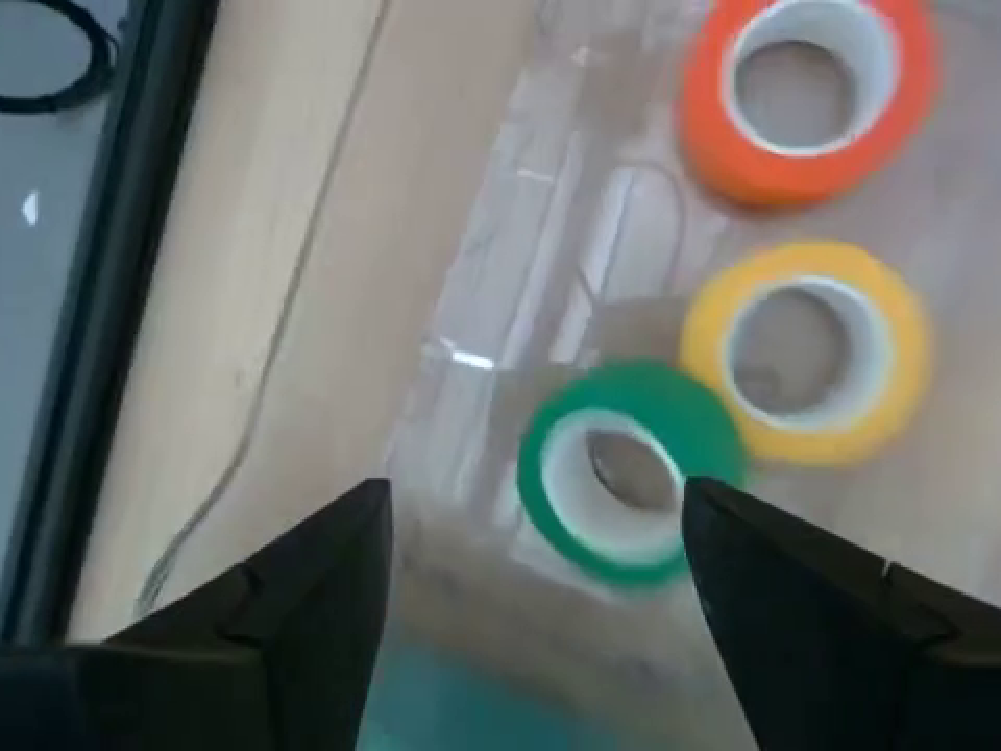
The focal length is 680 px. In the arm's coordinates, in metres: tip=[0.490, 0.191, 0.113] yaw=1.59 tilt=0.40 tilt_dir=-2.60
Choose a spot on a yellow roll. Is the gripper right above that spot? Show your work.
Yellow roll: at (812, 349)
Going straight down, the gripper lands at: (570, 448)
Gap right in the image ≈ 0.071 m
Gap up in the image ≈ 0.028 m
Image right, in the arm's axes = (cos(yaw), sin(yaw)) = (cos(1.59), sin(1.59)) = (-0.019, 1.000)
Image up, in the arm's axes = (-sin(yaw), cos(yaw)) = (-1.000, -0.019)
Move = gap right × image right + gap up × image up = 0.071 × (-0.019, 1.000) + 0.028 × (-1.000, -0.019) = (-0.029, 0.070) m
Goal = tip + move = (0.490, 0.191) + (-0.029, 0.070) = (0.461, 0.261) m
Distance to move = √((-0.029)² + 0.070²) = 0.076 m
Lined up (within 0.02 m)? 0.076 ≥ 0.02, so no
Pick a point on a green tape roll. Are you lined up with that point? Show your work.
Green tape roll: at (624, 470)
Going straight down, the gripper lands at: (570, 448)
Gap right in the image ≈ 0.015 m
Gap up in the image ≈ -0.009 m
Image right, in the arm's axes = (cos(yaw), sin(yaw)) = (cos(1.59), sin(1.59)) = (-0.019, 1.000)
Image up, in the arm's axes = (-sin(yaw), cos(yaw)) = (-1.000, -0.019)
Move = gap right × image right + gap up × image up = 0.015 × (-0.019, 1.000) + (-0.009) × (-1.000, -0.019) = (0.009, 0.015) m
Goal = tip + move = (0.490, 0.191) + (0.009, 0.015) = (0.499, 0.206) m
Distance to move = √(0.009² + 0.015²) = 0.017 m
Lined up (within 0.02 m)? 0.017 < 0.02, so yes
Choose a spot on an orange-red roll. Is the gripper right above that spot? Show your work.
Orange-red roll: at (808, 88)
Going straight down, the gripper lands at: (570, 448)
Gap right in the image ≈ 0.069 m
Gap up in the image ≈ 0.106 m
Image right, in the arm's axes = (cos(yaw), sin(yaw)) = (cos(1.59), sin(1.59)) = (-0.019, 1.000)
Image up, in the arm's axes = (-sin(yaw), cos(yaw)) = (-1.000, -0.019)
Move = gap right × image right + gap up × image up = 0.069 × (-0.019, 1.000) + 0.106 × (-1.000, -0.019) = (-0.107, 0.067) m
Goal = tip + move = (0.490, 0.191) + (-0.107, 0.067) = (0.383, 0.258) m
Distance to move = √((-0.107)² + 0.067²) = 0.126 m
Lined up (within 0.02 m)? 0.126 ≥ 0.02, so no
